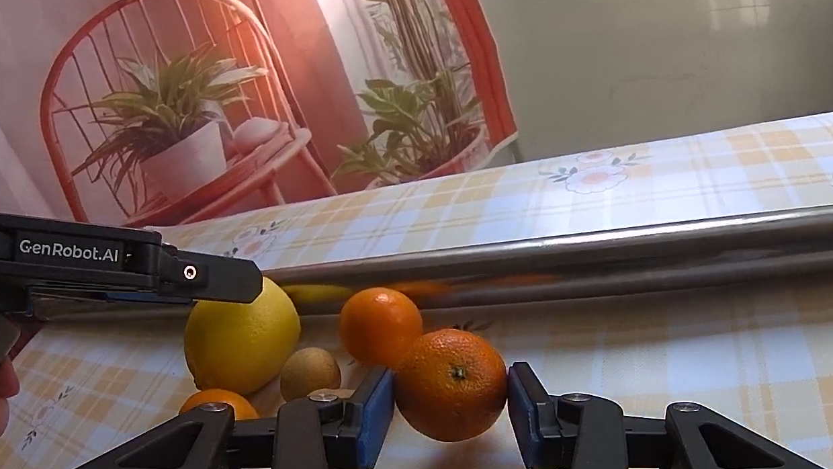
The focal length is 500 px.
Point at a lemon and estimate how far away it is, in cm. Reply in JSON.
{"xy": [236, 347], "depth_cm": 21.1}
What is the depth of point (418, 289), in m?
0.227
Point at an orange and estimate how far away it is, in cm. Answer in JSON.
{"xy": [453, 377], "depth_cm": 13.2}
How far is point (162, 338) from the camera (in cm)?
31.3
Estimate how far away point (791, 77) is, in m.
1.018
